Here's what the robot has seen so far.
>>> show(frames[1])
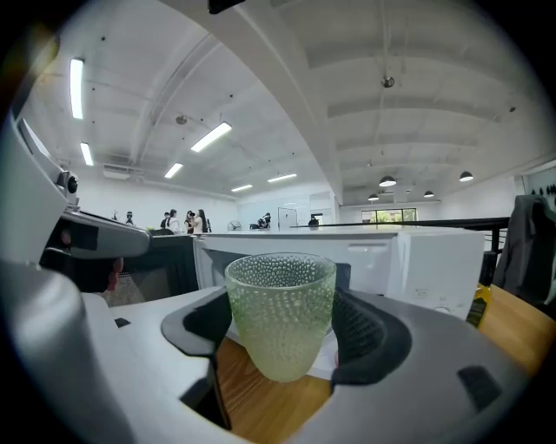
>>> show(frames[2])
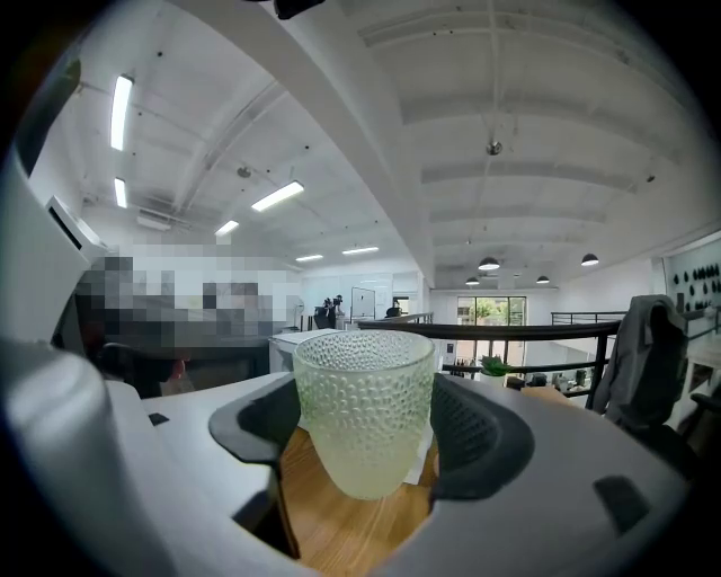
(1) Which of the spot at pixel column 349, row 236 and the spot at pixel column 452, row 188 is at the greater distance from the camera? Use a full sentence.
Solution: Of the two, the spot at pixel column 349, row 236 and the spot at pixel column 452, row 188, the farther is the spot at pixel column 349, row 236.
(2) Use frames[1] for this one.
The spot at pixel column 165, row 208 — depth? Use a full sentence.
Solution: The camera's distance to the spot at pixel column 165, row 208 comes out to 4.59 metres.
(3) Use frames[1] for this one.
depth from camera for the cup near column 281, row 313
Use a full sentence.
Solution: The range from the camera to the cup near column 281, row 313 is 0.07 metres.
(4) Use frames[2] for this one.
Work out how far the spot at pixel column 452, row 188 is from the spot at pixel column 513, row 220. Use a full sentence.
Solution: The 3D distance between the spot at pixel column 452, row 188 and the spot at pixel column 513, row 220 comes to 2.40 metres.
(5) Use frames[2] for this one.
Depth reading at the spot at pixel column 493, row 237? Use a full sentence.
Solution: The camera is separated from the spot at pixel column 493, row 237 by 4.93 metres.
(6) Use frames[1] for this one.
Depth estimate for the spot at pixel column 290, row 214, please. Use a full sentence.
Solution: From the lens, the spot at pixel column 290, row 214 is about 6.09 metres away.
